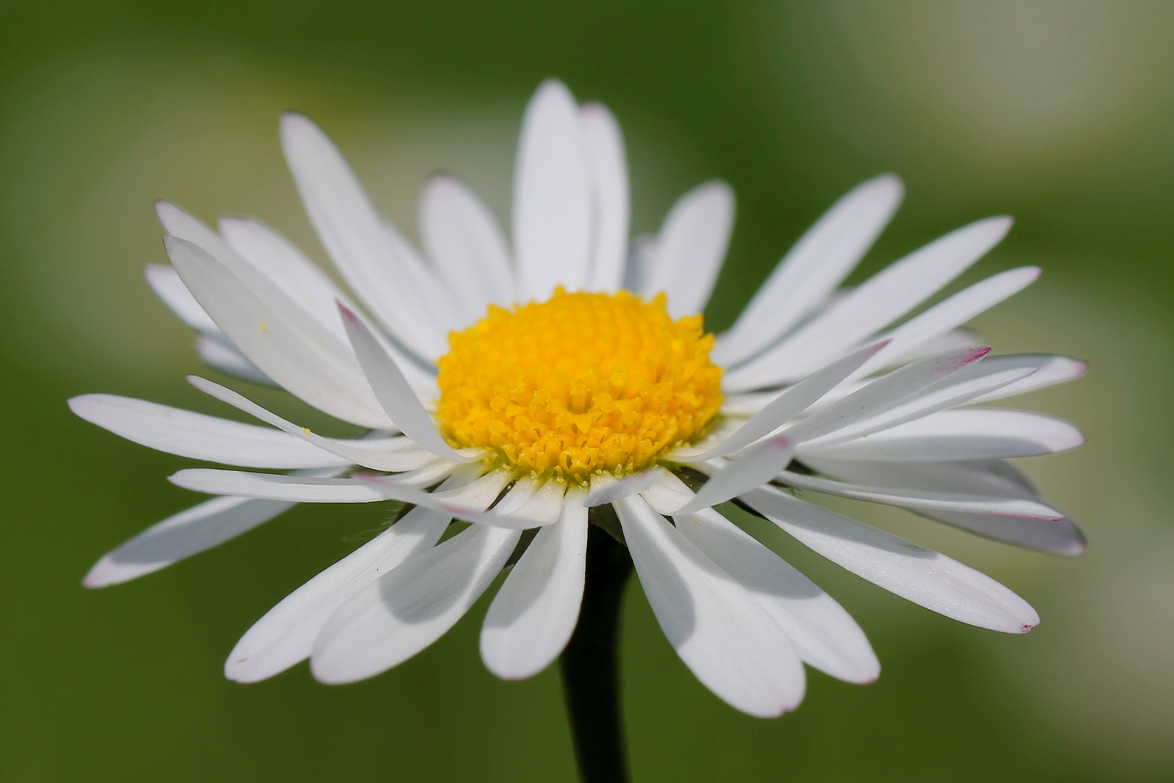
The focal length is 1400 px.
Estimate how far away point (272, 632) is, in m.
0.029
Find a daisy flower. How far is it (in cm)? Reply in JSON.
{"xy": [592, 419], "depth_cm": 3.3}
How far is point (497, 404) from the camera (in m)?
0.034
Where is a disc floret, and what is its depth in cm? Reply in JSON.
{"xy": [580, 383], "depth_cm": 3.3}
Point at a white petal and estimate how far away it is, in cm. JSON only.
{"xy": [897, 565], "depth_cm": 3.0}
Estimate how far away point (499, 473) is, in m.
0.033
